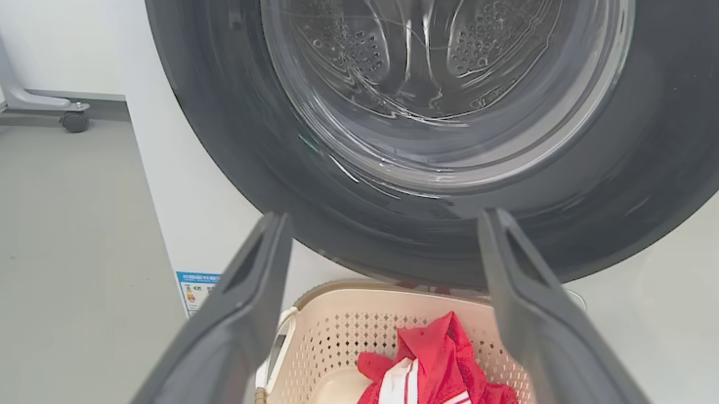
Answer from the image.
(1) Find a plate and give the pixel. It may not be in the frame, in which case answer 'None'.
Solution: None
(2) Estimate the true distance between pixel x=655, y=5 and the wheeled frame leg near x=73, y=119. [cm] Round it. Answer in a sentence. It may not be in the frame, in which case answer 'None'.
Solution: The segment joining pixel x=655, y=5 and the wheeled frame leg near x=73, y=119 has a length of 122 cm.
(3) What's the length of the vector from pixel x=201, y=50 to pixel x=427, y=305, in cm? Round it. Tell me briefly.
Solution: The distance from pixel x=201, y=50 to pixel x=427, y=305 is 36 cm.
